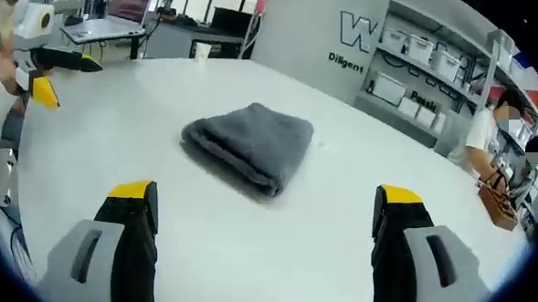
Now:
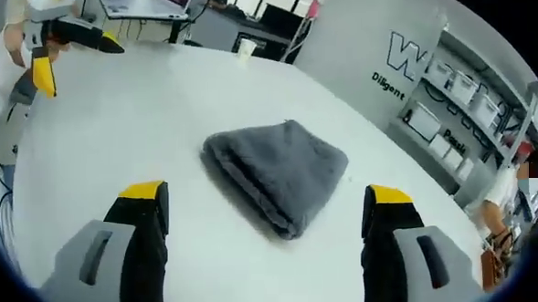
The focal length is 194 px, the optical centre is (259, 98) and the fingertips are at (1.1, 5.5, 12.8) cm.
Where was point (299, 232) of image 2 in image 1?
[280, 186]
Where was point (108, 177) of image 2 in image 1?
[100, 178]
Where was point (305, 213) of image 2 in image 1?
[282, 169]
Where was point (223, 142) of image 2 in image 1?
[198, 125]
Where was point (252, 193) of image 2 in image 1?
[231, 161]
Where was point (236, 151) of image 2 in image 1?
[210, 129]
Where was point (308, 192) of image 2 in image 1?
[281, 154]
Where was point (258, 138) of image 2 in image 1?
[228, 119]
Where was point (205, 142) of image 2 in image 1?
[183, 132]
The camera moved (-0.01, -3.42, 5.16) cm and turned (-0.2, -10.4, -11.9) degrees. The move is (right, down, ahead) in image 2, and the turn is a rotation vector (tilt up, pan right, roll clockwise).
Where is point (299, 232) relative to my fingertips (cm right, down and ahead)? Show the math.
Match in image 1: (280, 186)
Lens distortion: too large to triangulate
Depth by eye ≈ 19.6 cm
Right of the camera ≈ 5.0 cm
Down from the camera ≈ 16.7 cm
From the fingertips = (right, down, depth) - fingertips = (5.0, 16.7, 19.6) - (1.1, 5.5, 12.8) = (3.9, 11.2, 6.8) cm
Would the fingertips close on that exact spot? no
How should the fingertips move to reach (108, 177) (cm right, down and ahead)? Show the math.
Match in image 1: (100, 178)
Lens distortion: too large to triangulate
Depth by eye ≈ 17.7 cm
Right of the camera ≈ -19.5 cm
Down from the camera ≈ 10.2 cm
From the fingertips = (right, down, depth) - fingertips = (-19.5, 10.2, 17.7) - (1.1, 5.5, 12.8) = (-20.6, 4.7, 4.9) cm
Would the fingertips close on that exact spot? no
